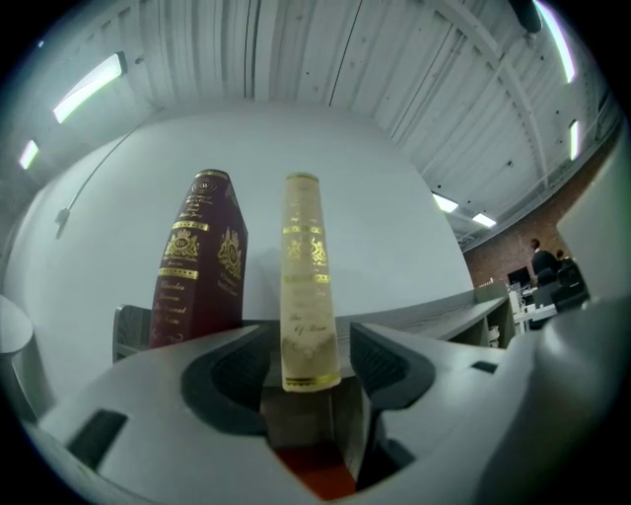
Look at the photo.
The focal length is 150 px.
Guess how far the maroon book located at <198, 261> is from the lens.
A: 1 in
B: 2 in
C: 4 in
C: 4 in
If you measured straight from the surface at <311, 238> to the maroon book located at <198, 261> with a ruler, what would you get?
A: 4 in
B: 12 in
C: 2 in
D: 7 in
A: 4 in
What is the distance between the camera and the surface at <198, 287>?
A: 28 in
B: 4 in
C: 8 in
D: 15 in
B: 4 in
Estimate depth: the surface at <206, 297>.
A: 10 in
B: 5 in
B: 5 in
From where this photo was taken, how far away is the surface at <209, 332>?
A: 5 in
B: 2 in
A: 5 in
